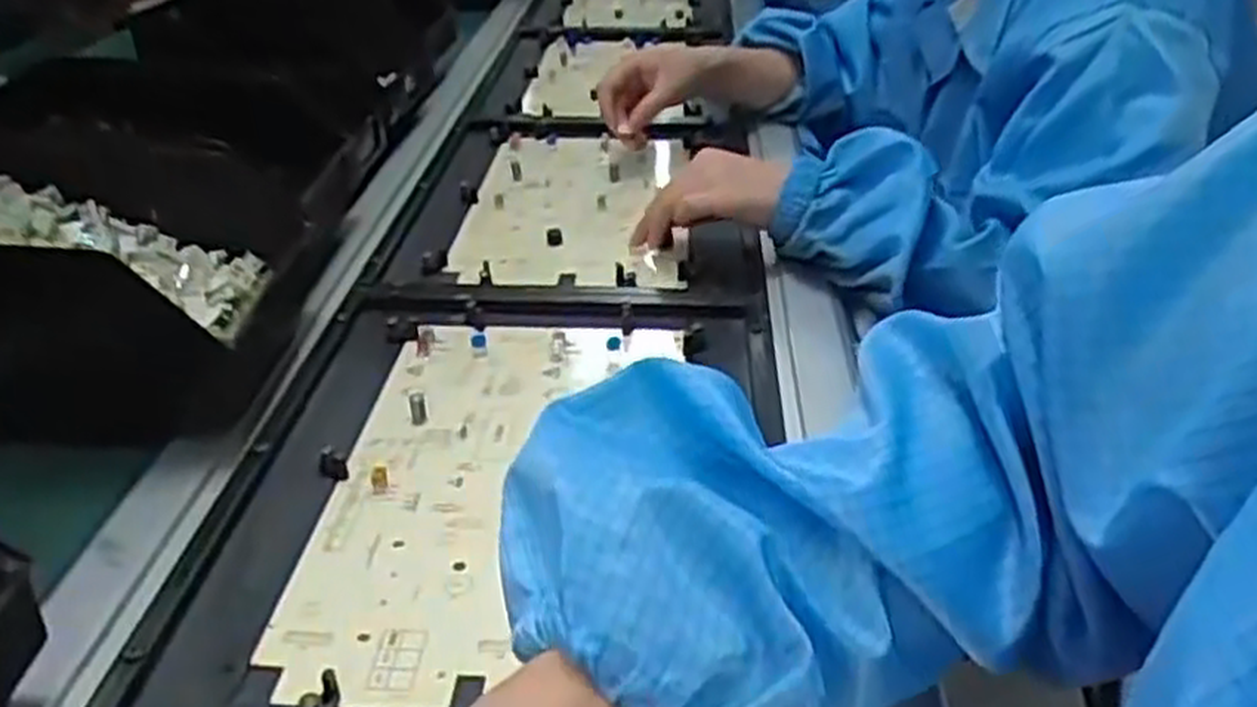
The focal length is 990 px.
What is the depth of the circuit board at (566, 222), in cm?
80.9
